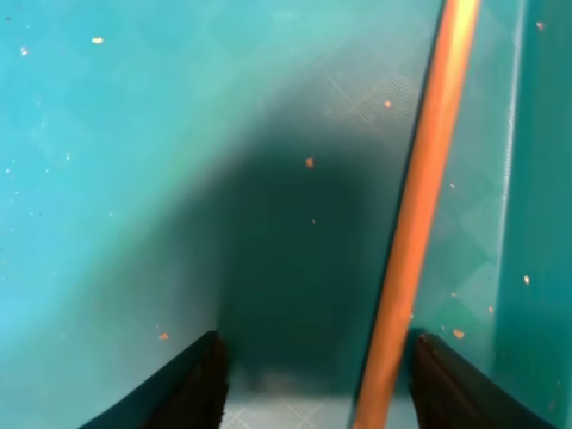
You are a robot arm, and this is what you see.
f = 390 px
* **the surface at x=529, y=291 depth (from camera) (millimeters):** 85
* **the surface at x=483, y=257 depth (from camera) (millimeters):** 90
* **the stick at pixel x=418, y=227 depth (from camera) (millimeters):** 90
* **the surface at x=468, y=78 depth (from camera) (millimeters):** 87
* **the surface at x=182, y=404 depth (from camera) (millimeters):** 70
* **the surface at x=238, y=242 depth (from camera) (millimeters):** 98
